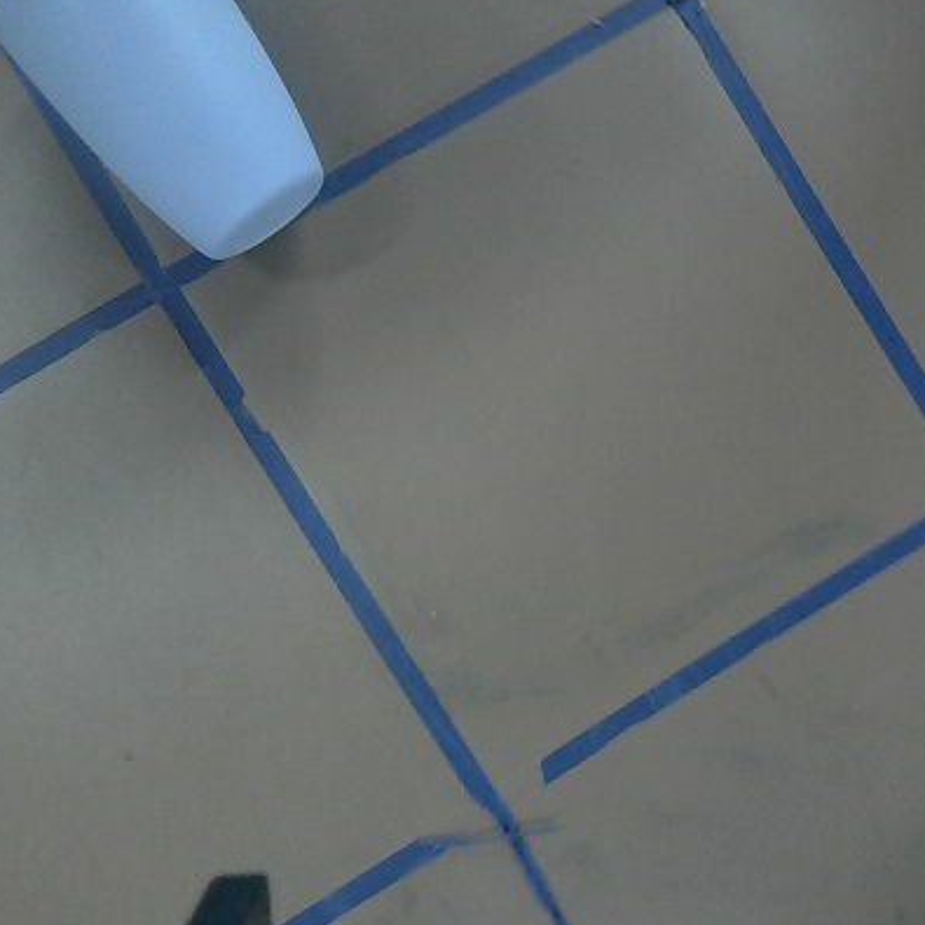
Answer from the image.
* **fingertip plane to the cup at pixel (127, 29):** 22cm
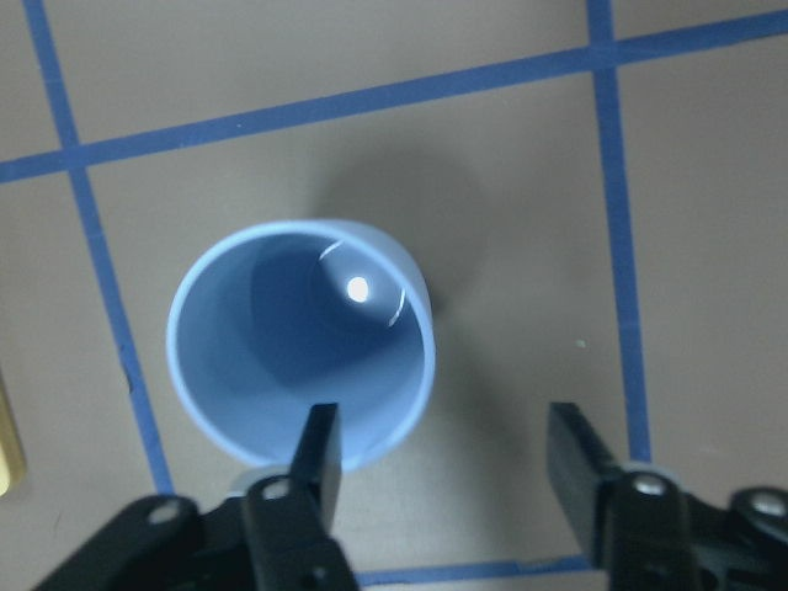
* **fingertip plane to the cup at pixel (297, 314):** 10cm
